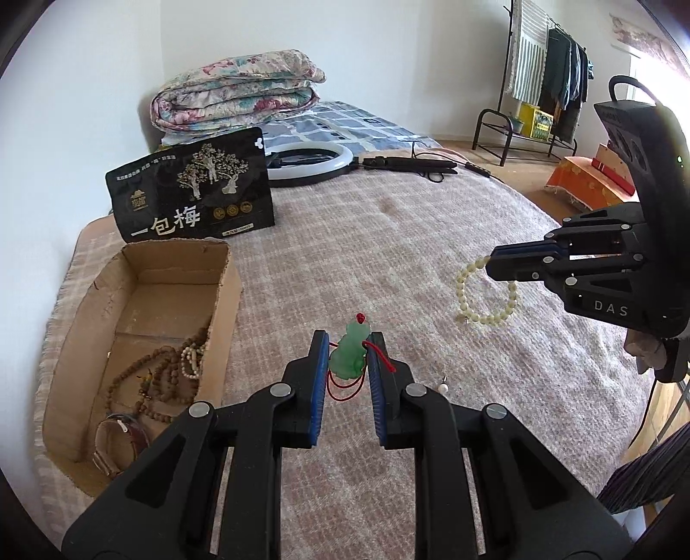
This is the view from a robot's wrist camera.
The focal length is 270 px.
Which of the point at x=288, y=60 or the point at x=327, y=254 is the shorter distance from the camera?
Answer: The point at x=327, y=254.
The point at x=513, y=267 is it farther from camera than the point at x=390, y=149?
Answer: No.
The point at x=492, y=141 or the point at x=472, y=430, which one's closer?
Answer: The point at x=472, y=430.
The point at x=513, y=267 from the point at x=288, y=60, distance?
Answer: Approximately 1107 millimetres.
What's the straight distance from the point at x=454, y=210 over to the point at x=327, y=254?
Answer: Approximately 247 millimetres.
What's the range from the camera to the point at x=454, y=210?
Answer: Approximately 427 millimetres.
